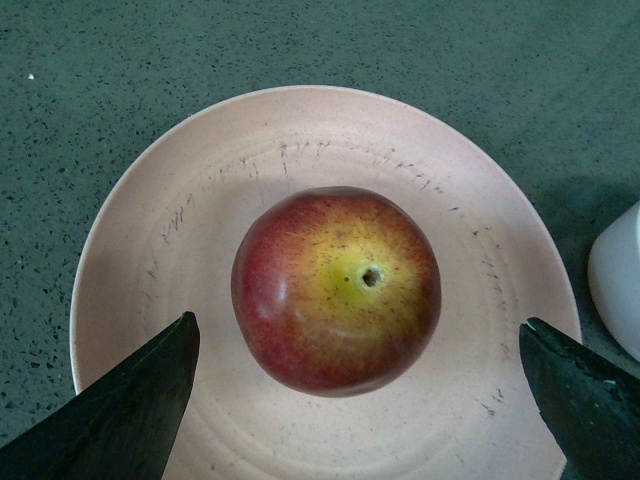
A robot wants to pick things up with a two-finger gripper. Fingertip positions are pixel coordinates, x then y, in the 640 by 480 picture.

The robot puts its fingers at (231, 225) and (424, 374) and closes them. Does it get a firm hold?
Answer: Yes

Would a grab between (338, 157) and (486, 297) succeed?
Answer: No

